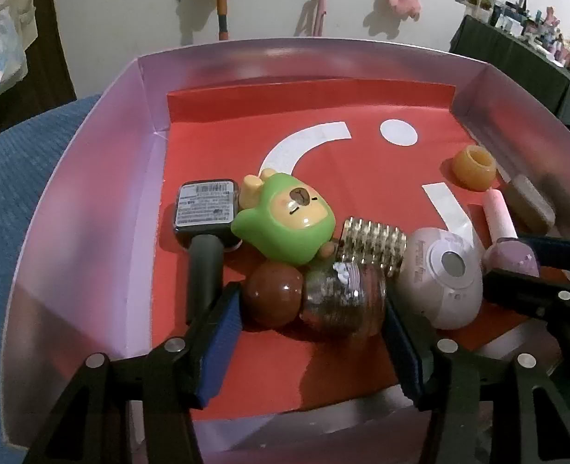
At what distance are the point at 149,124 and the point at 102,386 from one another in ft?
0.602

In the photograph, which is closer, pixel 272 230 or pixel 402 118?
pixel 272 230

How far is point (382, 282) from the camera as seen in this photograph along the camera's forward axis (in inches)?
4.16

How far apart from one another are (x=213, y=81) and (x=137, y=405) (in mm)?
202

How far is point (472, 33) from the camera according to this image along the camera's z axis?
895 mm

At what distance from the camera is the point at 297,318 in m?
0.122

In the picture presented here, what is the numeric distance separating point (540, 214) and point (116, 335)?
0.259 meters

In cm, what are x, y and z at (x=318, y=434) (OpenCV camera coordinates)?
(1.1, 8.1, 9.2)

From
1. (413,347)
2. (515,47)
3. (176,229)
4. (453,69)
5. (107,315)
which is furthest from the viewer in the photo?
(515,47)

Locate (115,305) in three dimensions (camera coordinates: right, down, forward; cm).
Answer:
(-8.0, 3.5, 11.4)

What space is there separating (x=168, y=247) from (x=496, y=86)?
0.299m

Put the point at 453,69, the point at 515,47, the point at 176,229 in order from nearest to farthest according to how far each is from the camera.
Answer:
the point at 176,229, the point at 453,69, the point at 515,47

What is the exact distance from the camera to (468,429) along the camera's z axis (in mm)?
41

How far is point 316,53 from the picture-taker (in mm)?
179

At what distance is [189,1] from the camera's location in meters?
0.749

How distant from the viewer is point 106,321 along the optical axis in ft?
0.339

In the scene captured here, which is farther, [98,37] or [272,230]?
[98,37]

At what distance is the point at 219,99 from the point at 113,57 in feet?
3.588

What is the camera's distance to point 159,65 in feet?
0.531

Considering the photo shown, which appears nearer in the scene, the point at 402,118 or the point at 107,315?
the point at 107,315

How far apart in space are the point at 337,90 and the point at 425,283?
165 mm

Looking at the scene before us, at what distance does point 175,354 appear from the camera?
7.4 centimetres

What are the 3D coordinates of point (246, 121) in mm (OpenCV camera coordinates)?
(-30, -84, 205)
